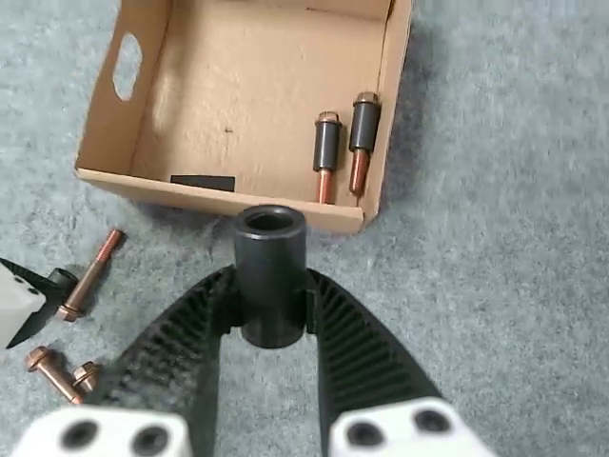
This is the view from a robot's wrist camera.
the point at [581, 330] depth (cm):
29.8
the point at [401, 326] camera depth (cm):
30.7
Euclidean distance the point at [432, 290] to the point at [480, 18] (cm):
21.9
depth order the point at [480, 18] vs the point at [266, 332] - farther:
point at [480, 18]
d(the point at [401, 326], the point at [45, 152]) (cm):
31.3
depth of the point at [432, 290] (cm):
30.9
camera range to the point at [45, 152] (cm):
35.5
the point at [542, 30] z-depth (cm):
33.8
